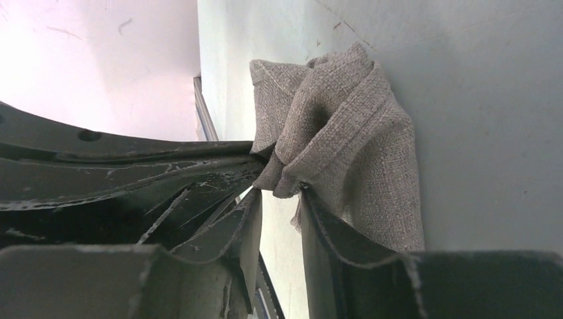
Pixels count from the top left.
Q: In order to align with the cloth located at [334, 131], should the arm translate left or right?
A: right
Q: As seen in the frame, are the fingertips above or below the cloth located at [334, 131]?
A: below
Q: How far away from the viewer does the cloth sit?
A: 0.101m
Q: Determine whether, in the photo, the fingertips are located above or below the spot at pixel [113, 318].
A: above
